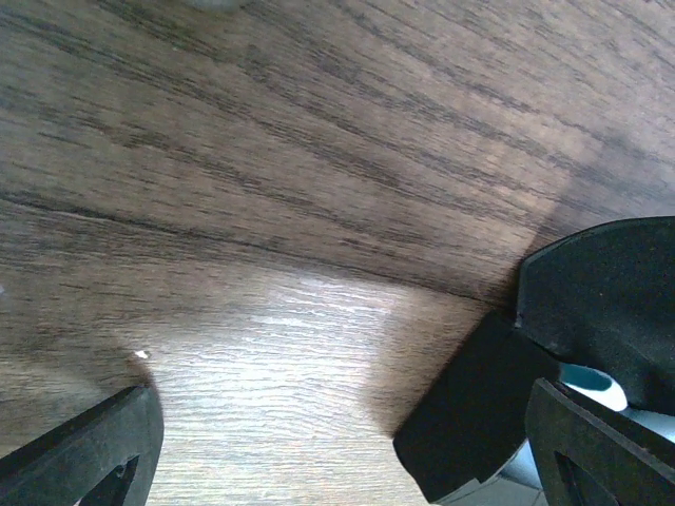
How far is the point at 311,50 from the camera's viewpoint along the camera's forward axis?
81 millimetres

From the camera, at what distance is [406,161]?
0.319 feet

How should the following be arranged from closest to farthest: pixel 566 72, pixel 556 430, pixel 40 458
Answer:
pixel 40 458 < pixel 556 430 < pixel 566 72

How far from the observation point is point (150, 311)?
8.9cm

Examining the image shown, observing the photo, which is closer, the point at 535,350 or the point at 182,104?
the point at 182,104

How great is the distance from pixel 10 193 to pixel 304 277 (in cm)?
5.9

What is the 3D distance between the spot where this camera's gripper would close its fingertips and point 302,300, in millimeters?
27

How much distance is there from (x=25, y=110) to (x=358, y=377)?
96 mm

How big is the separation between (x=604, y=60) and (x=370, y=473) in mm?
139

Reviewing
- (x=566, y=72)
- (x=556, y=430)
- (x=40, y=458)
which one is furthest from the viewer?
(x=566, y=72)

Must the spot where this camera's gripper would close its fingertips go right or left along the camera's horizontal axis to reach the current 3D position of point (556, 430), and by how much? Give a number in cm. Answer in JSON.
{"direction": "right", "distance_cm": 4.2}

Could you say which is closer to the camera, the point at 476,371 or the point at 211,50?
the point at 211,50

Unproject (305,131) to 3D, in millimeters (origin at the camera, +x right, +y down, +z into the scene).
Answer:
(-8, -26, 86)

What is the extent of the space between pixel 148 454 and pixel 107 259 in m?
0.043

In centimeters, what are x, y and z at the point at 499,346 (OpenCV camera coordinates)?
(4.4, 2.5, 11.6)

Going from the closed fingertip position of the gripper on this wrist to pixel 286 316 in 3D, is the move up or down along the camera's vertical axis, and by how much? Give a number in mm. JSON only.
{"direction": "up", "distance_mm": 20}

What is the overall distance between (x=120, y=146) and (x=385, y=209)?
57 mm

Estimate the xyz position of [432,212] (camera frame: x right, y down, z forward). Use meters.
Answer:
(0.023, -0.011, 0.105)

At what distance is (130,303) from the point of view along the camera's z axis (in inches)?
3.40

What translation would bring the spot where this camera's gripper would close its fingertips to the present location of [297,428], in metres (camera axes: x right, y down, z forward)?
(-0.013, 0.014, 0.021)

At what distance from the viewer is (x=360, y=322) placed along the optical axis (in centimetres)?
11.0

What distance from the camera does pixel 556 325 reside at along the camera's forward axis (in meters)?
0.121

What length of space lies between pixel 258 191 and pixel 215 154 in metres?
0.011

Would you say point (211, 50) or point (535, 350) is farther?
point (535, 350)

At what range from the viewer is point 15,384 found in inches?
3.31

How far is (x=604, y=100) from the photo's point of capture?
0.368ft

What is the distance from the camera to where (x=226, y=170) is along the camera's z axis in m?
0.083
